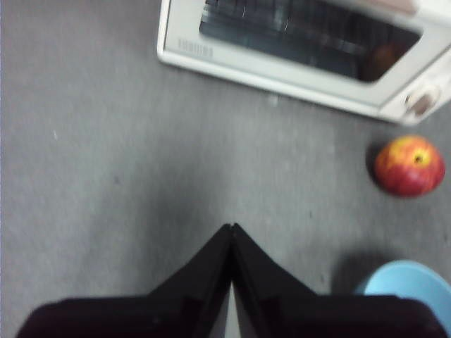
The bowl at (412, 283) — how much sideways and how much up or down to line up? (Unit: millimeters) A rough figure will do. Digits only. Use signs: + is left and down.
-183, 151

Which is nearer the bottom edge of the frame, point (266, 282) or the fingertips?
point (266, 282)

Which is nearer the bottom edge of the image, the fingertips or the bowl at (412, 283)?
the bowl at (412, 283)

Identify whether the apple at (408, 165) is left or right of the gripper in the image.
right

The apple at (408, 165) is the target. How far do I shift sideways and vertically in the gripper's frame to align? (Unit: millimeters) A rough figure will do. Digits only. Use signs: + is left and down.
-211, 60

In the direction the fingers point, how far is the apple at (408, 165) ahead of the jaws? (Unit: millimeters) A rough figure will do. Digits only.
257

